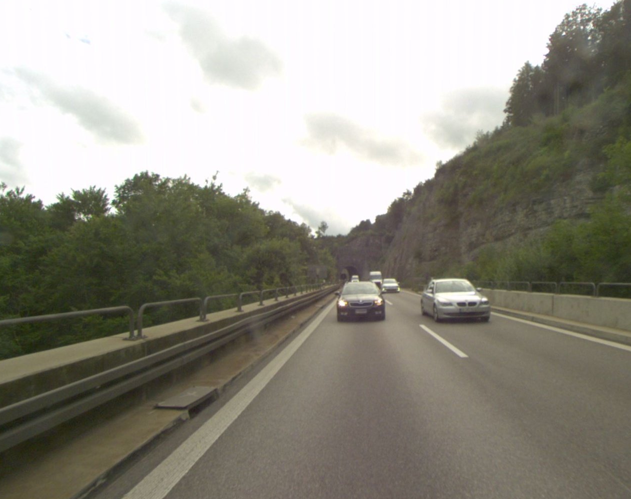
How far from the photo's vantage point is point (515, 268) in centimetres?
2769

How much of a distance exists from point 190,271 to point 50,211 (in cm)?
1896

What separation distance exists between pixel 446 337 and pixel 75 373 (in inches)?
372

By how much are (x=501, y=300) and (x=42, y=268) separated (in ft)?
114

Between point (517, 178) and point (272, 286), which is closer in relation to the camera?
point (272, 286)

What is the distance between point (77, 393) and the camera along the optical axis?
4.30 metres

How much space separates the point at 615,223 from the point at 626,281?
3106 millimetres

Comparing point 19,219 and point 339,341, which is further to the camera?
point 19,219

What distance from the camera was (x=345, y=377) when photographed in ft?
24.8

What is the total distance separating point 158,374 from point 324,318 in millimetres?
13635

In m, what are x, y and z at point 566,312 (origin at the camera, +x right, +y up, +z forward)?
(7.74, -1.91, 13.02)

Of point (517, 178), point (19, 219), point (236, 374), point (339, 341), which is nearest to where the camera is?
point (236, 374)

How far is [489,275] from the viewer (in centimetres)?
3315

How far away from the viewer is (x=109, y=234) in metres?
30.7

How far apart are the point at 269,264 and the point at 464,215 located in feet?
128

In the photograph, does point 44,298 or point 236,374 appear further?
point 44,298

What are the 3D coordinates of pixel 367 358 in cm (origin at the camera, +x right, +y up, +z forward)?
(114, -226, 920)

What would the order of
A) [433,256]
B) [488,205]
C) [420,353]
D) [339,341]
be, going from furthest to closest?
[433,256] > [488,205] > [339,341] > [420,353]

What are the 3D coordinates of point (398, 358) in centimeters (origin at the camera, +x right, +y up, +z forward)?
(175, -224, 903)

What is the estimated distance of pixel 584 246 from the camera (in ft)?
78.3

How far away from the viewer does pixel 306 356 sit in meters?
9.80

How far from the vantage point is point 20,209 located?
41737 mm

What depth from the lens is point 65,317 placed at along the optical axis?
30222 millimetres
